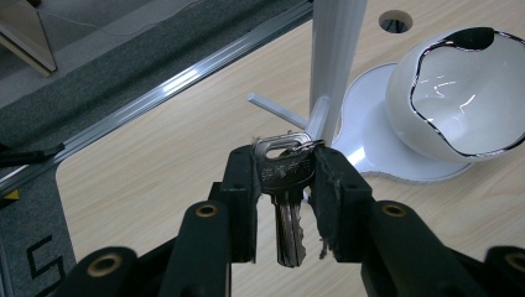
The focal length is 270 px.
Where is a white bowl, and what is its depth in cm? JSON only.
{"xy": [455, 104], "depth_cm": 32.2}
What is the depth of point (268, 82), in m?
0.401
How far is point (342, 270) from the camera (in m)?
0.289
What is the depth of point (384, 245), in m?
0.061
